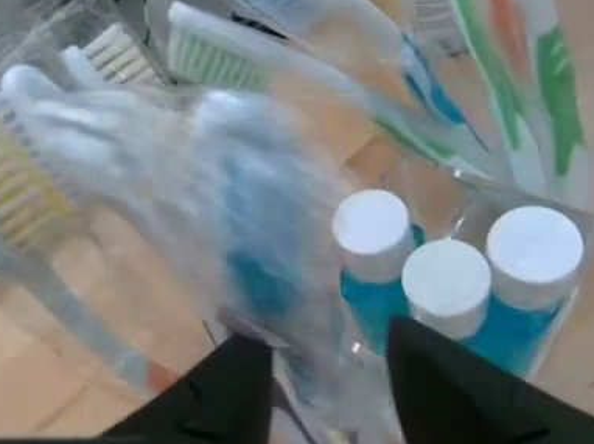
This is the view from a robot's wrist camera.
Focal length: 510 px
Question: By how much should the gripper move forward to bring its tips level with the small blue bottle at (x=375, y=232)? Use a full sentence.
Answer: In the pointing direction, the distance still to close between the jaws and the small blue bottle at (x=375, y=232) is 36 mm.

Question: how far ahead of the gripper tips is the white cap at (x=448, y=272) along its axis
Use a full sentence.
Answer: Ignoring sideways offset, the white cap at (x=448, y=272) is ahead of the fingertips along the tool axis by 22 mm.

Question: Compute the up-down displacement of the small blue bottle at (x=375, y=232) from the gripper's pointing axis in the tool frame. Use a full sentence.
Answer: In the tool frame, the small blue bottle at (x=375, y=232)'s up/down displacement from the approach line is 11 mm up.

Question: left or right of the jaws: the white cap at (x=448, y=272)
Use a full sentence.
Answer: The white cap at (x=448, y=272) is positioned to the gripper's right.

